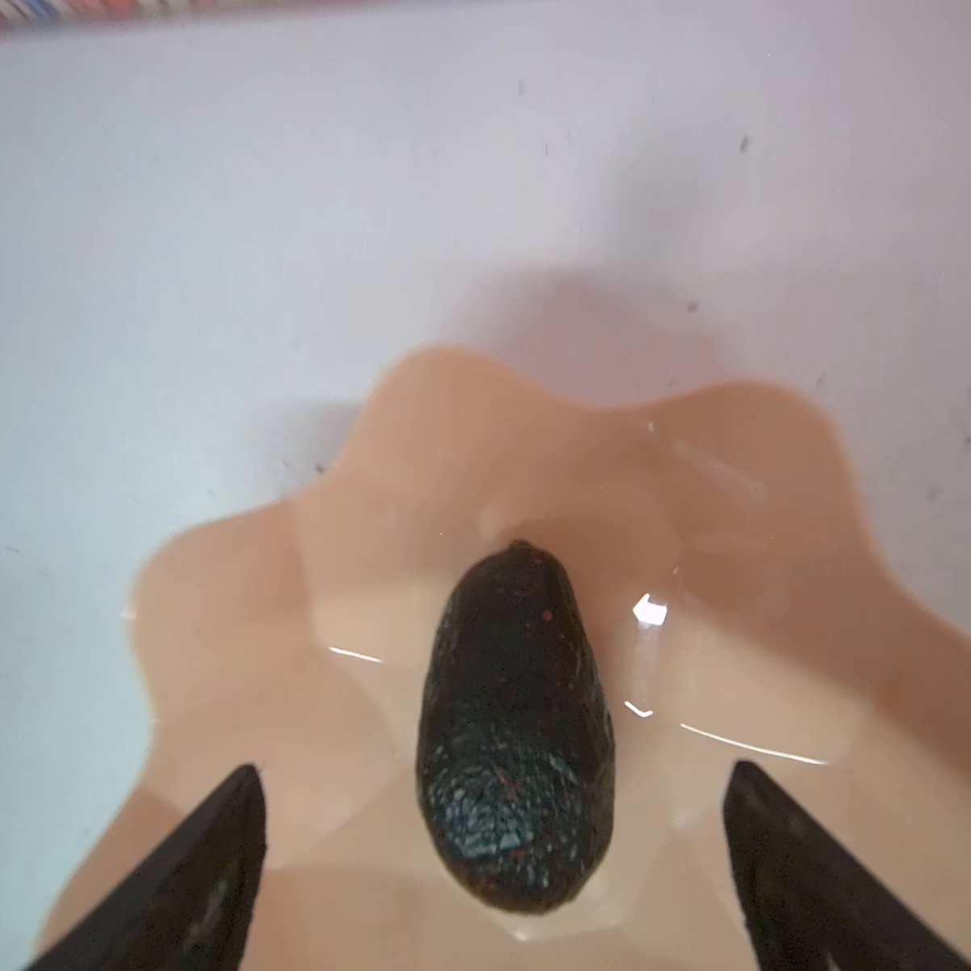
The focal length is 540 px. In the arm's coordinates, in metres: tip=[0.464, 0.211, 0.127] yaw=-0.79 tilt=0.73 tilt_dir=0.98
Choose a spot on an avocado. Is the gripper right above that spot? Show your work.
Avocado: at (514, 756)
Going straight down, the gripper lands at: (517, 738)
Error right in the picture ≈ -0.001 m
Error up in the picture ≈ -0.004 m
Picture right, in the arm's axes = (cos(yaw), sin(yaw)) = (cos(-0.79), sin(-0.79)) = (0.704, -0.710)
Picture up, in the arm's axes = (-sin(yaw), cos(yaw)) = (0.710, 0.704)
Move = error right * picture right + error up * picture up = -0.001 * (0.704, -0.710) + (-0.004) * (0.710, 0.704) = (-0.004, -0.002) m
New position = tip + move = (0.464, 0.211) + (-0.004, -0.002) = (0.460, 0.209) m
Length of the move = sqrt((-0.004)^2 + (-0.002)^2) = 0.004 m
Lined up (within 0.02 m)? 0.004 < 0.02, so yes
